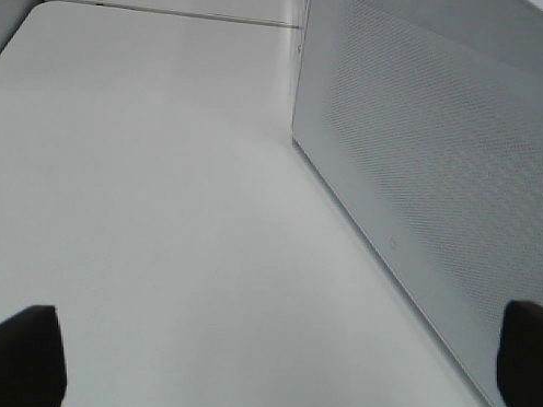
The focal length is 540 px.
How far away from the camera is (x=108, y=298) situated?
1.317 ft

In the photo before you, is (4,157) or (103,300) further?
(4,157)

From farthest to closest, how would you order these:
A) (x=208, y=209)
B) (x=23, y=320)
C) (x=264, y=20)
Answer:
(x=264, y=20)
(x=208, y=209)
(x=23, y=320)

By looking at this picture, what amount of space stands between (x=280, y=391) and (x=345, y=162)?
0.633ft

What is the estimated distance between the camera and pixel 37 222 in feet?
1.462

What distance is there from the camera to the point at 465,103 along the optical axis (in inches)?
12.18

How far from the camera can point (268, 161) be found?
0.512m

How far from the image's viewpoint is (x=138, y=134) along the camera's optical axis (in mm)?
527

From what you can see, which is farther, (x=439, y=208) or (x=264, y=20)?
(x=264, y=20)

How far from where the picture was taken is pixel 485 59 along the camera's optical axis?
287mm

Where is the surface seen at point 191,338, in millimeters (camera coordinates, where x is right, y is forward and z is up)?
(-57, 383, -95)

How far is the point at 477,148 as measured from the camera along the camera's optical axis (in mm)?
310

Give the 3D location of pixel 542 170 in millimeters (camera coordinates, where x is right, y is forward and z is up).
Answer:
(138, 273, 17)

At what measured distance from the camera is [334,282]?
42.3 cm

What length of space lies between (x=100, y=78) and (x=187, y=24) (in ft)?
0.473

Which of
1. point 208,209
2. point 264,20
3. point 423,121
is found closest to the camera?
point 423,121

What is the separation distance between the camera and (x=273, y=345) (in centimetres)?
38.4

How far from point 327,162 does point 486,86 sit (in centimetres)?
20.4

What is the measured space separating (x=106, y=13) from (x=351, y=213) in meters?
0.416

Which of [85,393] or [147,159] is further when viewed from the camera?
[147,159]

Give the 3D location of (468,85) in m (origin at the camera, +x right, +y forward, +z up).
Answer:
(0.111, 0.304, 0.066)

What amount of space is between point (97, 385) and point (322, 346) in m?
0.153

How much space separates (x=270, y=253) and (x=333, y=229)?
0.198ft
